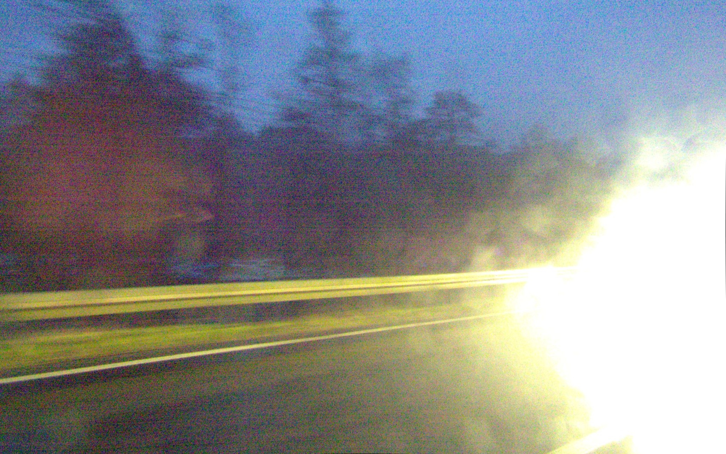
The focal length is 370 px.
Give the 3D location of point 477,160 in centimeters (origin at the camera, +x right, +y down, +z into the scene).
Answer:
(1185, -701, 3950)

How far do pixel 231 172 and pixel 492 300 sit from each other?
88.4ft

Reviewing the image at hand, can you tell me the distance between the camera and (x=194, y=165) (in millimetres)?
26126

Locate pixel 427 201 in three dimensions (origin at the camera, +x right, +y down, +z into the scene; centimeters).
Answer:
(706, -309, 4270)

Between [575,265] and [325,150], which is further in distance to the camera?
[325,150]

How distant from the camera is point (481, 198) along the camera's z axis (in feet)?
132

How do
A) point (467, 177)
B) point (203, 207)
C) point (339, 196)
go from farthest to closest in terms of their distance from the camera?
point (467, 177), point (203, 207), point (339, 196)

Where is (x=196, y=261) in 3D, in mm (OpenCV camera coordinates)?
(-15181, 2779, 33323)

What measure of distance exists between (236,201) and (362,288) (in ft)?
104

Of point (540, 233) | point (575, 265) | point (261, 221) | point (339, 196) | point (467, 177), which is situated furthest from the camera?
point (467, 177)

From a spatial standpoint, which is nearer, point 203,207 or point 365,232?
point 365,232

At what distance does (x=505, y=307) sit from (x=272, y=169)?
21447 millimetres

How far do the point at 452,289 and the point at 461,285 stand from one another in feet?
0.89

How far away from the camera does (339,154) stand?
2739 cm

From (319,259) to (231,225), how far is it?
8.37m

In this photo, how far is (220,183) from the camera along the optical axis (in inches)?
940

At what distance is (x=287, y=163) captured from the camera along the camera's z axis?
2275cm

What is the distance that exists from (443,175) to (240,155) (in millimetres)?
24415

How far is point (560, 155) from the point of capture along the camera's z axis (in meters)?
43.7

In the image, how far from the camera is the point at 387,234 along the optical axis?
28.7 meters

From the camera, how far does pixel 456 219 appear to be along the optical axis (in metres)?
39.7

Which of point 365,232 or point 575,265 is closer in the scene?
point 575,265

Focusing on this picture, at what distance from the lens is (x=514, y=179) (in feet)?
149
